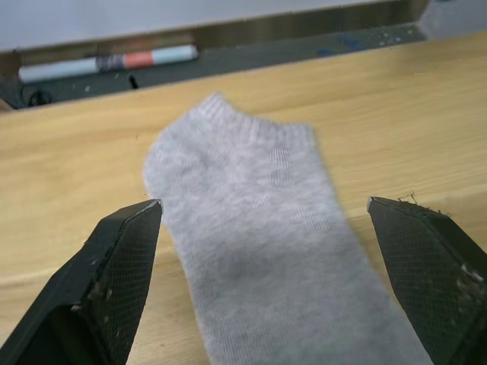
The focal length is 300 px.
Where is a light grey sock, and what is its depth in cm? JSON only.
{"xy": [259, 250], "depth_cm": 14.2}
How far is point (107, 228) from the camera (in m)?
0.074
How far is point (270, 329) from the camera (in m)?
0.126
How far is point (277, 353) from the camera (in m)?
0.122
